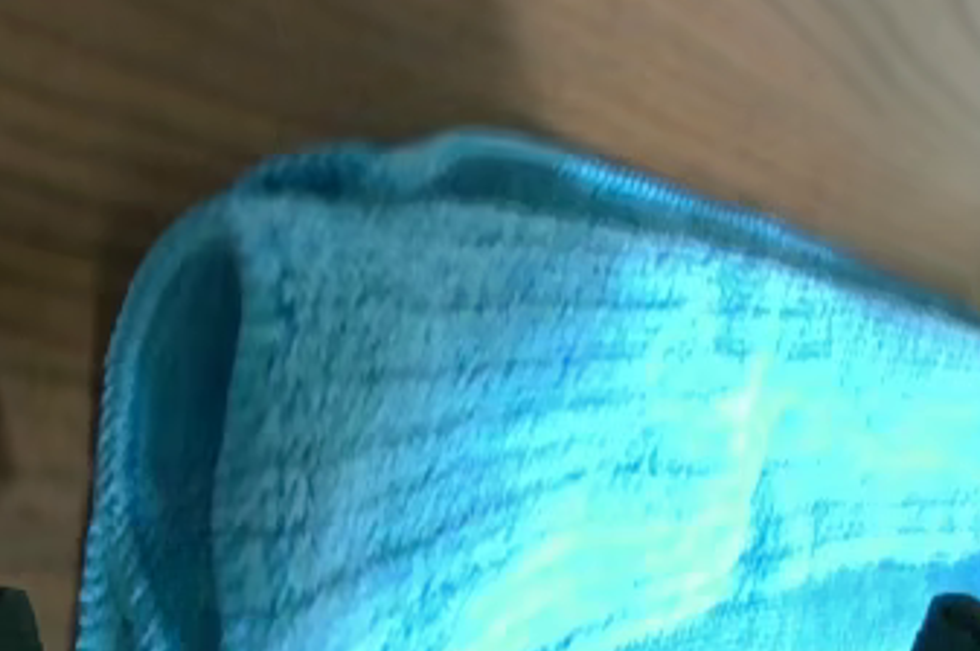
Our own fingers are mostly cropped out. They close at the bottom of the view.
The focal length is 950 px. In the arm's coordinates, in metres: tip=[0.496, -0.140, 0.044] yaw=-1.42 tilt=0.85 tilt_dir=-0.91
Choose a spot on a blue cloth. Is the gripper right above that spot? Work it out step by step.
Blue cloth: at (565, 463)
Going straight down, the gripper lands at: (301, 570)
Offset right in the image ≈ 0.049 m
Offset up in the image ≈ 0.005 m
Image right, in the arm's axes = (cos(yaw), sin(yaw)) = (cos(-1.42), sin(-1.42)) = (0.150, -0.989)
Image up, in the arm's axes = (-sin(yaw), cos(yaw)) = (0.989, 0.150)
Move = offset right * image right + offset up * image up = 0.049 * (0.150, -0.989) + 0.005 * (0.989, 0.150) = (0.012, -0.048) m
Goal = tip + move = (0.496, -0.140) + (0.012, -0.048) = (0.508, -0.188) m
Length of the move = sqrt(0.012^2 + (-0.048)^2) = 0.049 m
Lined up (within 0.02 m)? 0.049 >= 0.02, so no
